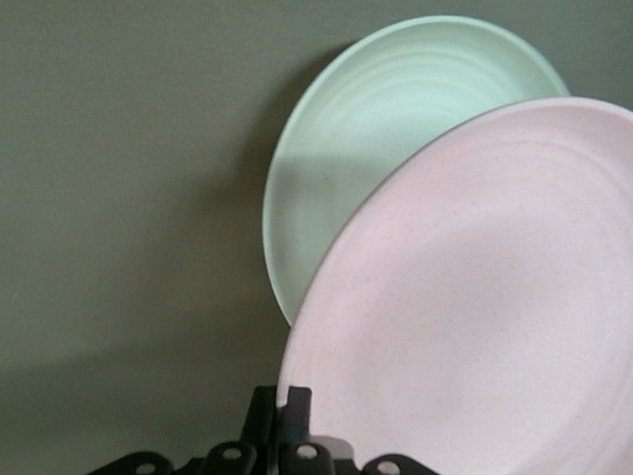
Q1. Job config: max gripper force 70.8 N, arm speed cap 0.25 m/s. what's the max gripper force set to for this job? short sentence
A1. The max gripper force is set to 70.8 N.

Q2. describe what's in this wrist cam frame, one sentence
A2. A black gripper is at the rim of a pale pink plate that overlaps a pale green plate on a plain grey surface.

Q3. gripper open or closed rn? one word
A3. Closed

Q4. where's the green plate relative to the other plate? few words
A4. partly behind the pink plate

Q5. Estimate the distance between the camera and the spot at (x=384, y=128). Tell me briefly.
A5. Estimated at 9.9 inches.

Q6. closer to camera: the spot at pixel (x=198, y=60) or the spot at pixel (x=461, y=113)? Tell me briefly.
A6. Closer: the spot at pixel (x=198, y=60)

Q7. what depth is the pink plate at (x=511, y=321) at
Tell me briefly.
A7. 7.2 inches.

